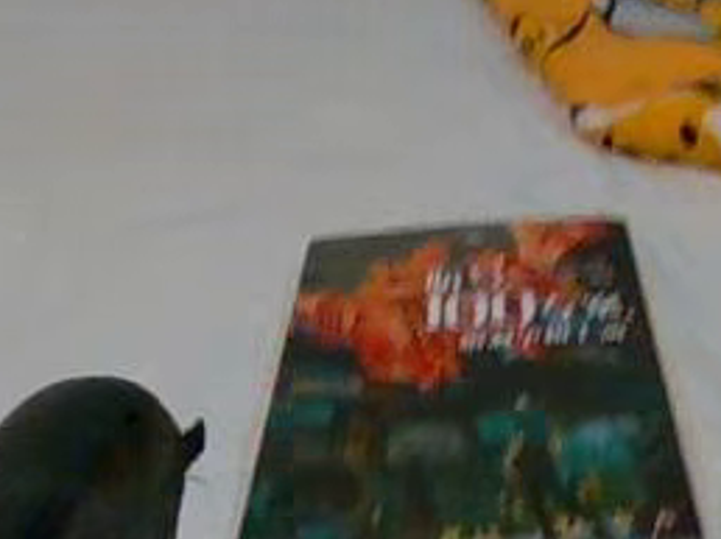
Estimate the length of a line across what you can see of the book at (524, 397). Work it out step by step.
Physical size ≈ 14.1 cm
Opposite edges: (271, 394), (668, 399)
Size in pixels = √((668 - 271)² + (399 - 394)²) = 397 px
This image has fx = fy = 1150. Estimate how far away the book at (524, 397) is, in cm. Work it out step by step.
Depth = focal length × physical size / size in pixels = 1150 × 14.1 / 397 = 40.8 cm
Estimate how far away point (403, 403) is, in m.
0.40
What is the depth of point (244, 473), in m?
0.38
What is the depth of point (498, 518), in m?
0.35
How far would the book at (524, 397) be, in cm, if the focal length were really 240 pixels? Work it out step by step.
Depth = focal length × physical size / size in pixels = 240 × 14.1 / 397 = 8.5 cm
